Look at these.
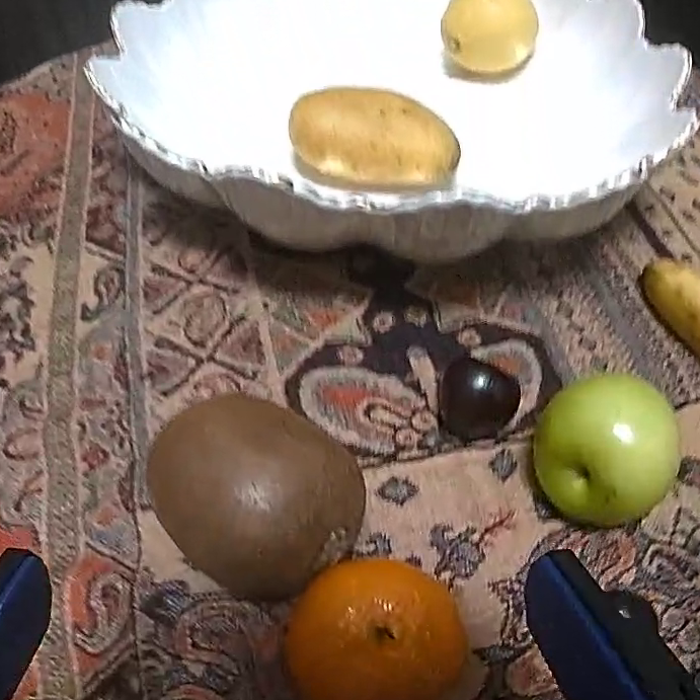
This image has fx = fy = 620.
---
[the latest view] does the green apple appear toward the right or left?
Right.
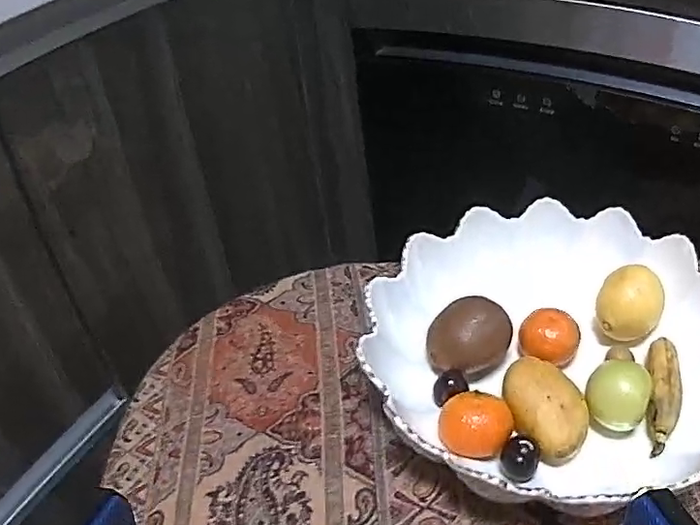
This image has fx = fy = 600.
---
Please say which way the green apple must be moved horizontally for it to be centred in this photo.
Left.
